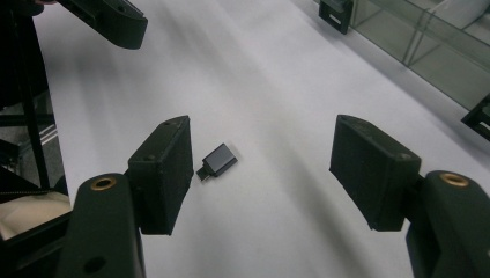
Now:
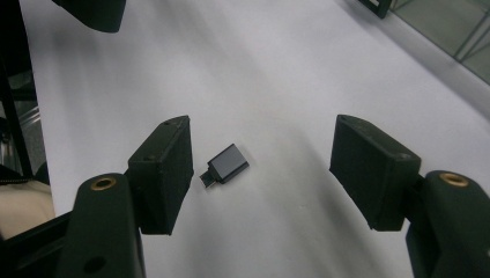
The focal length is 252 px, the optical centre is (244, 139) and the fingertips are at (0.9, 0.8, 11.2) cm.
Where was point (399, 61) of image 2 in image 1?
[360, 69]
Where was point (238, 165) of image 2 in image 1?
[228, 160]
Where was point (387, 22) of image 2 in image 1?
[349, 37]
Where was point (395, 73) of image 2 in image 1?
[357, 78]
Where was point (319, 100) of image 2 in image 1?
[295, 104]
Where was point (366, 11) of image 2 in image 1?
[331, 28]
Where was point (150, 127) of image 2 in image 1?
[152, 129]
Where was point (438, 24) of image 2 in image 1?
[387, 37]
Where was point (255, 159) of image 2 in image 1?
[243, 155]
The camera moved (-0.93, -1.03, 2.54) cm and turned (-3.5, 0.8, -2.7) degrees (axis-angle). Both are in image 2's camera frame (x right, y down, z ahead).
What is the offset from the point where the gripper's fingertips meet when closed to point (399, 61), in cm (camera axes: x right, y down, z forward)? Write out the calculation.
In image 1: (360, 69)
Lens distortion: small
Corrected for the turn = (360, 69) rotated by (3.5, -0.8, 2.7) degrees = (361, 58)
Shift in x = 361 - 399 = -38 px
Pixels from centre = 361 - 244 = 117 px
Depth = (focal length * move right - pixels from centre * move ahead) / shift = (252 * (-0.93) - 117 * 2.54) / (-38) = (-234.36 - 297.18) / (-38) = -531.54 / (-38) = 14.0 cm
Right of the camera = (x - centre x) * depth / focal length = (399 - 244) * 14.0 / 252 = 8.6 cm
Down from the camera = (y - centre y) * depth / focal length = (61 - 139) * 14.0 / 252 = -4.3 cm
Offset = (right, down, depth) - fingertips = (8.6, -4.3, 14.0) - (0.9, 0.8, 11.2) = (7.7, -5.1, 2.8) cm
Between the fingers? no
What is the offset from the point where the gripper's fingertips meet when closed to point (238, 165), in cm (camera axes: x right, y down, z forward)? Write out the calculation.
In image 1: (228, 160)
Lens distortion: small
Corrected for the turn = (228, 160) rotated by (3.5, -0.8, 2.7) degrees = (224, 144)
Shift in y = 144 - 165 = -21 px
Pixels from centre = 144 - 139 = 5 px
Depth = (focal length * move down - pixels from centre * move ahead) / shift = (252 * (-1.03) - 5 * 2.54) / (-21) = (-259.56 - 12.7) / (-21) = -272.26 / (-21) = 13.0 cm
Right of the camera = (x - centre x) * depth / focal length = (238 - 244) * 13.0 / 252 = -0.3 cm
Down from the camera = (y - centre y) * depth / focal length = (165 - 139) * 13.0 / 252 = 1.3 cm
Offset = (right, down, depth) - fingertips = (-0.3, 1.3, 13.0) - (0.9, 0.8, 11.2) = (-1.2, 0.5, 1.8) cm
Between the fingers? no
